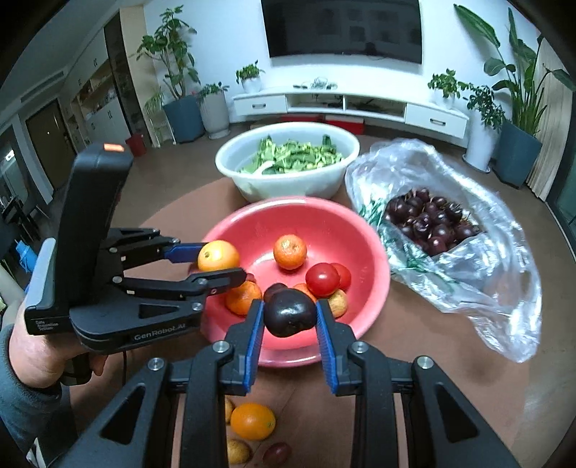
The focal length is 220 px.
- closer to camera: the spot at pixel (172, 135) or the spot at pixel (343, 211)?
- the spot at pixel (343, 211)
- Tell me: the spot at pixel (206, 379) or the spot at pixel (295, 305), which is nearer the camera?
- the spot at pixel (206, 379)
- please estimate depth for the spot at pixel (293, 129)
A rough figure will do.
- 40 centimeters
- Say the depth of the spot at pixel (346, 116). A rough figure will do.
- 163 centimeters
